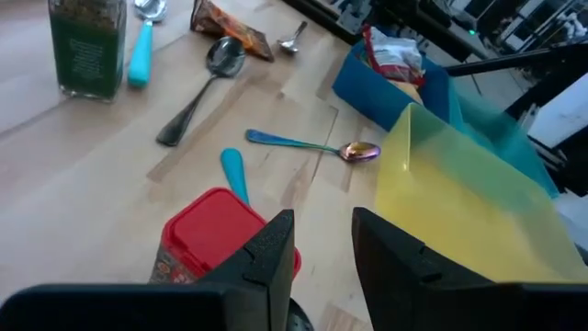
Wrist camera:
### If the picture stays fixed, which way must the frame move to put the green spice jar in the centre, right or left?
left

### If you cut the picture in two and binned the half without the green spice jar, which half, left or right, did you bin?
right

